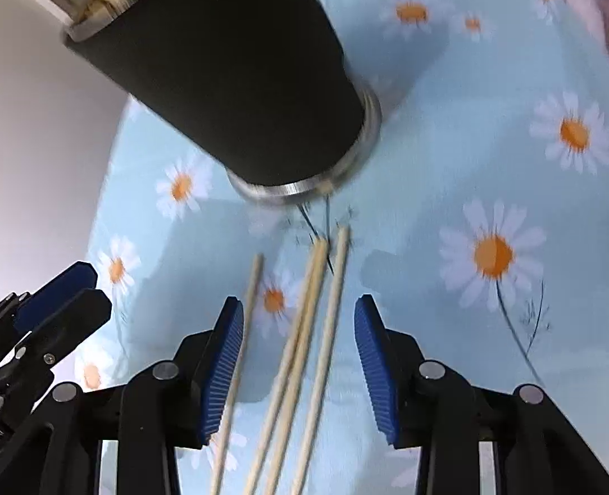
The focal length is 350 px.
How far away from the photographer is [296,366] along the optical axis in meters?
0.194

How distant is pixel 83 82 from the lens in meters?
1.220

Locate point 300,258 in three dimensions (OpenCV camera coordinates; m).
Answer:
(-0.003, 0.007, 0.212)

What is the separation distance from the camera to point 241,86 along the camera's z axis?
0.130 meters

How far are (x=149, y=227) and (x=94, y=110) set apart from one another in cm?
145.9

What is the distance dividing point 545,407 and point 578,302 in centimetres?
11.8

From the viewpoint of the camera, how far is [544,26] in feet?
0.577

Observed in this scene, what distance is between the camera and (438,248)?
18.1cm

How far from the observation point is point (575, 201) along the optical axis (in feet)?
0.496

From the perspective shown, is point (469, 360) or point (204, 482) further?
point (204, 482)

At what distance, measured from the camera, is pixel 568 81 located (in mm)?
163

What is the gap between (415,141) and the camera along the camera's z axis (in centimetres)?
20.1

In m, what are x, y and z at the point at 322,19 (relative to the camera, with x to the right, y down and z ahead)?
(0.009, -0.107, 0.137)

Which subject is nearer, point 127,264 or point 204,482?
point 204,482

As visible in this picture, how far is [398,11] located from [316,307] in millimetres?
245

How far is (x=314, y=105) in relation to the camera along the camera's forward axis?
162 millimetres

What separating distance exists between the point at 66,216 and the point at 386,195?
4.717 feet

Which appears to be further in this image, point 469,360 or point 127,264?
point 127,264

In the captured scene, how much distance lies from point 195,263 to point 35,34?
5.128 feet

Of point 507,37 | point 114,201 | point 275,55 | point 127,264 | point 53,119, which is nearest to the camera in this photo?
point 275,55

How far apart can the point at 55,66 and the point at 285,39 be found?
5.222 ft

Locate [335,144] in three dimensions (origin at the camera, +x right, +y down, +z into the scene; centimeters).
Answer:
(1.8, -6.0, 19.3)

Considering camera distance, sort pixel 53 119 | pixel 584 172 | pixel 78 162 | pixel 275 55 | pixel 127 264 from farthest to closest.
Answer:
pixel 78 162 > pixel 53 119 > pixel 127 264 > pixel 584 172 > pixel 275 55
